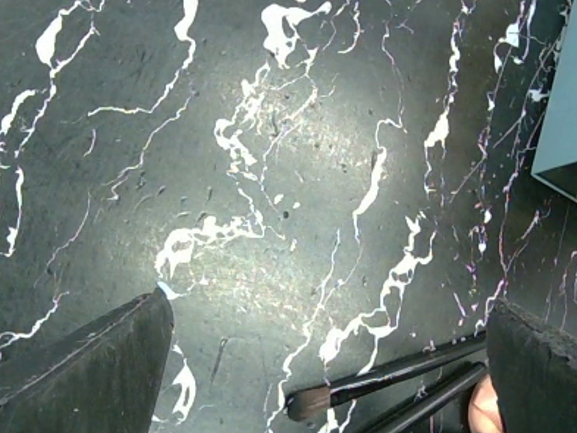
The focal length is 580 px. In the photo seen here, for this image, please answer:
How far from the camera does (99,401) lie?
107mm

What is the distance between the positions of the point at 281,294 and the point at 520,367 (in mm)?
224

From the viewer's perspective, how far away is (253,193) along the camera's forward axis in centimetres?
33.5

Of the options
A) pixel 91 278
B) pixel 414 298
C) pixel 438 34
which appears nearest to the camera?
pixel 91 278

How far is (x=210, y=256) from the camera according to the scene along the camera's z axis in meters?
0.32

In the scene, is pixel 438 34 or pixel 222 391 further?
pixel 438 34

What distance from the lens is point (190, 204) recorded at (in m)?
0.32

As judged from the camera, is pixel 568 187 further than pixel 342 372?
Yes

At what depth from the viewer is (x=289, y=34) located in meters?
0.36

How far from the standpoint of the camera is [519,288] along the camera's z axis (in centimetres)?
39.4

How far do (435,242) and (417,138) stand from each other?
2.77 inches

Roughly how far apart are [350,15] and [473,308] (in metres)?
0.21

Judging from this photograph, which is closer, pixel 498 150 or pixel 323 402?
pixel 323 402

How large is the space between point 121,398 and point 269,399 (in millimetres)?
215

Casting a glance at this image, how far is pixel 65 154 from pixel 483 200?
10.50 inches

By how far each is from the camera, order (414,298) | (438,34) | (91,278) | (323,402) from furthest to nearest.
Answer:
1. (438,34)
2. (414,298)
3. (323,402)
4. (91,278)

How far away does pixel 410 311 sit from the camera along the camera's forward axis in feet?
1.19

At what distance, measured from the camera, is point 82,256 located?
298 millimetres

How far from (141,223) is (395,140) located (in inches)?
6.67

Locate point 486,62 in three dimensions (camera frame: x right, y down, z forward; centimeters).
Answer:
(14.4, -11.2, 41.2)

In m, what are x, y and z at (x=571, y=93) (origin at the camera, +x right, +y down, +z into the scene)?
(0.202, -0.088, 0.398)

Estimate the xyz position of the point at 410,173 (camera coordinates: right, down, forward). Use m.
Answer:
(0.080, -0.028, 0.375)

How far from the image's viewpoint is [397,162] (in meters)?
0.37
